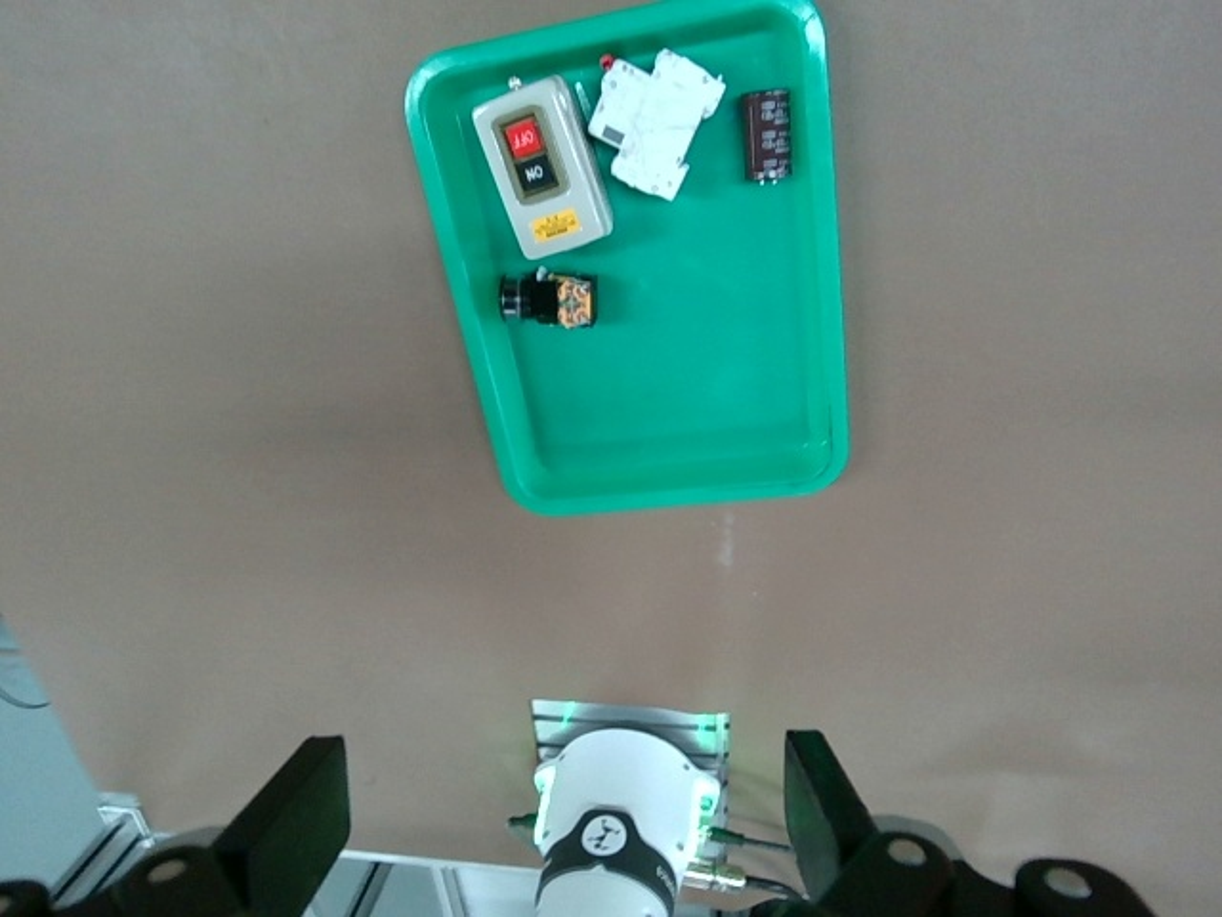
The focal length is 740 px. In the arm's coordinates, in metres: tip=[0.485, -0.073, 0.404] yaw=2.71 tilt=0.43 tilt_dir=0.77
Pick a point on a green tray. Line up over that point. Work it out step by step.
Green tray: at (650, 411)
Spot straight below the gripper: (692, 287)
Offset right in the picture ≈ -0.029 m
Offset up in the picture ≈ -0.096 m
Picture right, in the arm's axes = (cos(yaw), sin(yaw)) = (cos(2.71), sin(2.71)) = (-0.908, 0.418)
Picture up, in the arm's axes = (-sin(yaw), cos(yaw)) = (-0.418, -0.908)
Move = offset right · picture right + offset up · picture up = -0.029 · (-0.908, 0.418) + (-0.096) · (-0.418, -0.908) = (0.066, 0.075) m
New position = tip + move = (0.485, -0.073) + (0.066, 0.075) = (0.551, 0.002) m
Length of the move = √(0.066² + 0.075²) = 0.100 m
Lined up before the move (within 0.02 m)? 0.100 ≥ 0.02, so no
